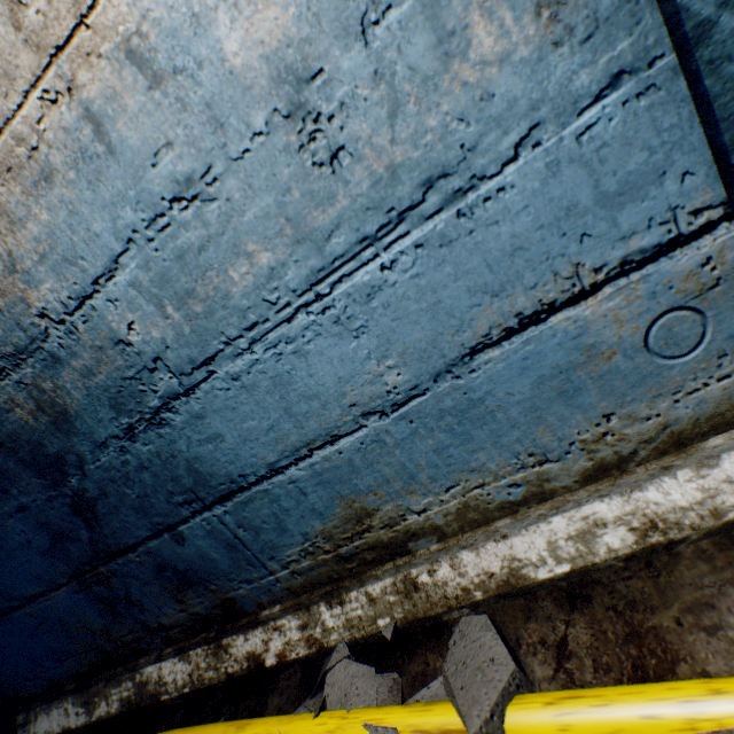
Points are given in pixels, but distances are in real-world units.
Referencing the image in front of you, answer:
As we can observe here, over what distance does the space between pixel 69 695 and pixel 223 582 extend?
48.3 inches

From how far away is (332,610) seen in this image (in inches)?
46.8

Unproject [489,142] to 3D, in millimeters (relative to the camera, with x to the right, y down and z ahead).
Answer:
(227, -416, 682)

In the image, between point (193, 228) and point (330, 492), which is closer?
point (193, 228)

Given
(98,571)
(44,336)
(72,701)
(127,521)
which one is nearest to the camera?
(44,336)

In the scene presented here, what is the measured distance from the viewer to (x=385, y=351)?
87 cm

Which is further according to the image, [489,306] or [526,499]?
[526,499]

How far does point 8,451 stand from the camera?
3.78 ft

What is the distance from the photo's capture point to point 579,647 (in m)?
0.82

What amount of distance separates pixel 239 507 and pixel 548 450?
35.2 inches

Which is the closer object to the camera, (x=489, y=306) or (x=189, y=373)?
(x=489, y=306)

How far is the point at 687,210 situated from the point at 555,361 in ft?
1.17

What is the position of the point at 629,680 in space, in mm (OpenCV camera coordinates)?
(517, 619, 725)

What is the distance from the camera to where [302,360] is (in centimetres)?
90

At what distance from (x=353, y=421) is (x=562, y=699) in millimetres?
694

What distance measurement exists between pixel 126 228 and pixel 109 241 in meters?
0.06

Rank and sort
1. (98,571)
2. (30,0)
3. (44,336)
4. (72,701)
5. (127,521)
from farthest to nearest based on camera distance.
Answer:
(72,701), (98,571), (127,521), (44,336), (30,0)

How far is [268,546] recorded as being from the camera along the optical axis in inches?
46.0

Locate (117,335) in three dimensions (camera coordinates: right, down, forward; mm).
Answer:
(-640, -81, 941)

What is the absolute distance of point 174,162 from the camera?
764 mm

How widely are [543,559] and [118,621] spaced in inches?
62.5

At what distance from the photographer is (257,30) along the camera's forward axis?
66cm

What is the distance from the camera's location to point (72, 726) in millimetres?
1640
